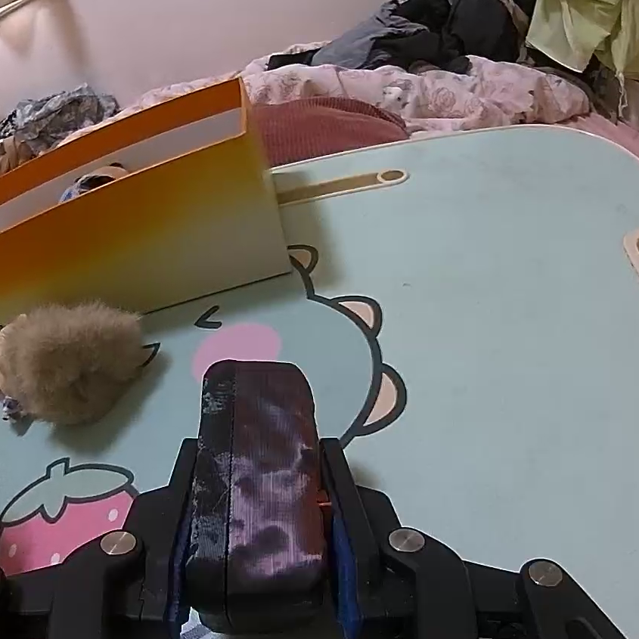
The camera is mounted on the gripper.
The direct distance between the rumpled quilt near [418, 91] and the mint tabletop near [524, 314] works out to 0.493 m.
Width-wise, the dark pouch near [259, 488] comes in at 0.025 m.
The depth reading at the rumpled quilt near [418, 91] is 0.514 m.
